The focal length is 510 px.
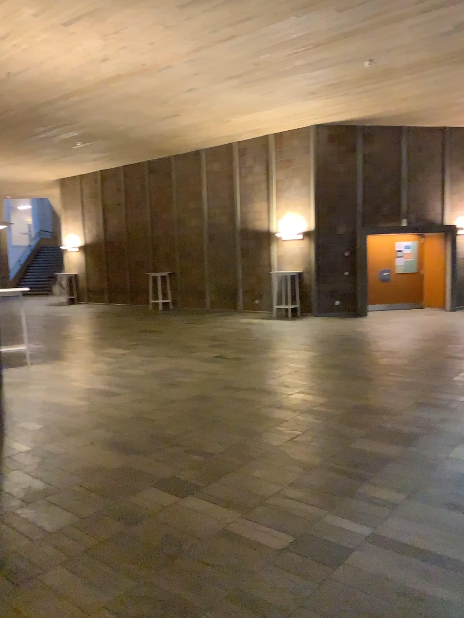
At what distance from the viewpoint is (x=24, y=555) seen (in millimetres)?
2727

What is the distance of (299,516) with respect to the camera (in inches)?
120

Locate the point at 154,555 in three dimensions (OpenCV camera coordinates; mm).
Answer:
(-401, 1331, 2701)

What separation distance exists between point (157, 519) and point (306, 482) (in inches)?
41.9

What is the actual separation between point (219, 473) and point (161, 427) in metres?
1.12

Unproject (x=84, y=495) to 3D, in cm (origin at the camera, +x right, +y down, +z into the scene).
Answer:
(-97, 128, 340)

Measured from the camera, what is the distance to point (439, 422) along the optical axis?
468cm

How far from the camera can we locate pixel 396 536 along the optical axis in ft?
9.30

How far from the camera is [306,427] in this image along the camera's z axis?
4.63 m

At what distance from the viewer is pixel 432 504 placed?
3182mm

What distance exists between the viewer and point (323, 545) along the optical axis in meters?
2.75

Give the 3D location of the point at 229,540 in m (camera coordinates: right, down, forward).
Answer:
(-0.01, 1.31, 2.81)

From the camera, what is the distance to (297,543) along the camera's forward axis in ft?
9.10

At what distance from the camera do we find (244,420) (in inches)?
190
